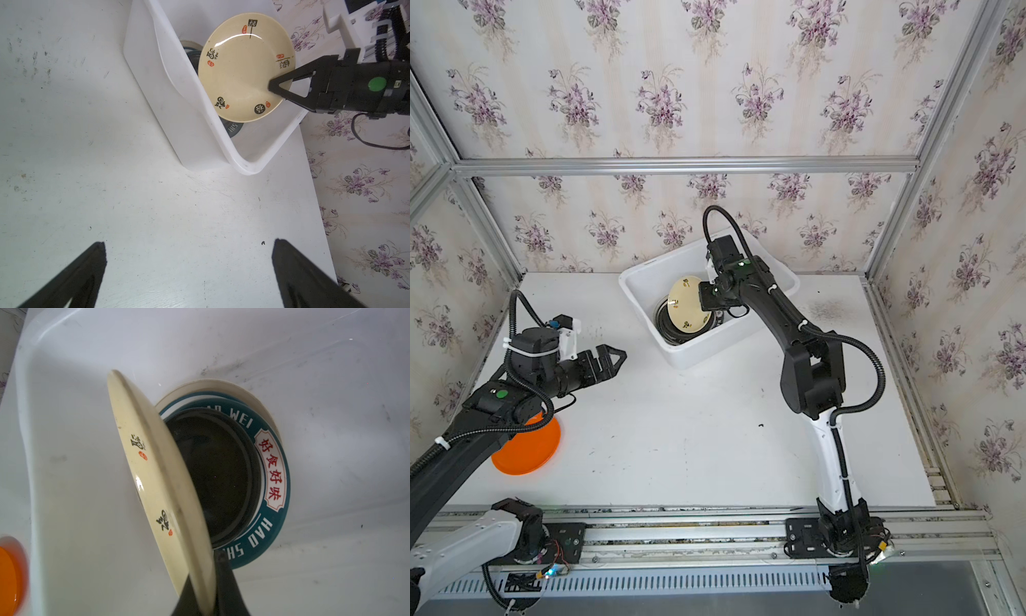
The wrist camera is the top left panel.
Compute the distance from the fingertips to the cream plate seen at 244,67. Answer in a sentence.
Distance is 0.287 m.
